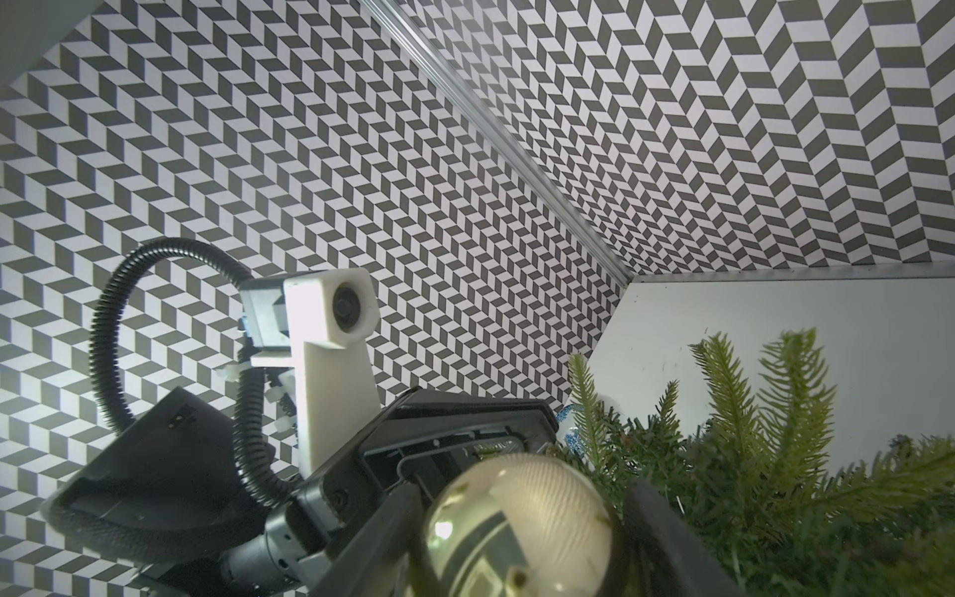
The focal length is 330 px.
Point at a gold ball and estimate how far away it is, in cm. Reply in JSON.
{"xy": [519, 533], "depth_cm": 6.9}
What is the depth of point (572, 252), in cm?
79.0
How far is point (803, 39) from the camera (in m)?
0.305
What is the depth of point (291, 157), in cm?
53.6
